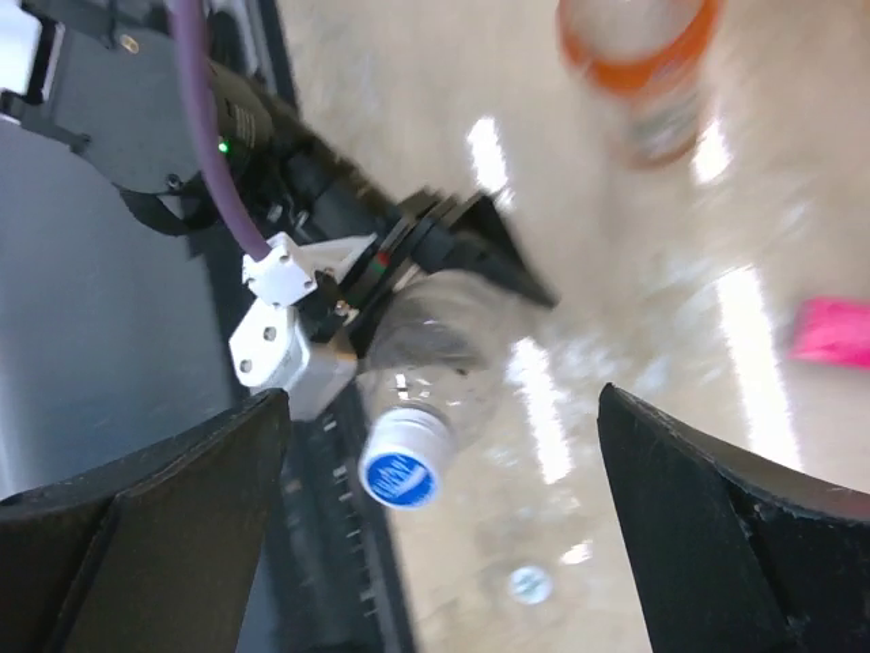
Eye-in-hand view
Does the bottle located at [430, 381] sit sideways between the pink packet located at [832, 336] and the image's left edge?
A) no
B) yes
B) yes
Hit the pink packet located at [832, 336] sideways toward the nearest side edge of the frame. Which way is that, right or left?
A) left
B) right
B) right
